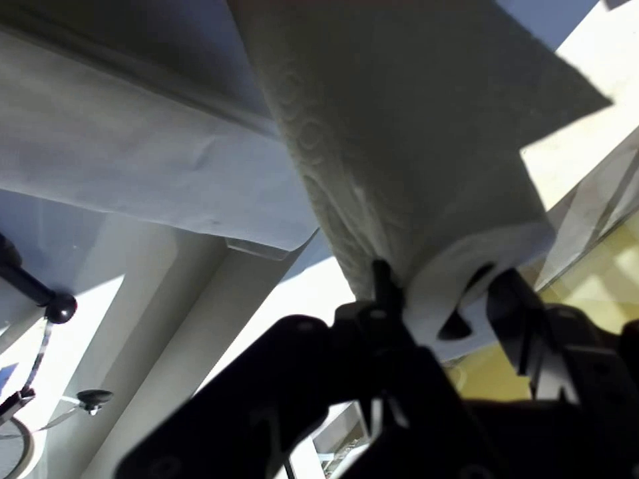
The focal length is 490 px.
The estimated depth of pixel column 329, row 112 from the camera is 16.0 centimetres.
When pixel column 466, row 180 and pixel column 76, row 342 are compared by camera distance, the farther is pixel column 76, row 342.
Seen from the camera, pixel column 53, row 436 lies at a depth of 77.6 centimetres.
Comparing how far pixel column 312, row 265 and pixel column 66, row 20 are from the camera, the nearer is pixel column 66, row 20.
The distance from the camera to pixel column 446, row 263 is 13.8 centimetres.
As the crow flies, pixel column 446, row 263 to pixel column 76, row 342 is 60.5 centimetres.
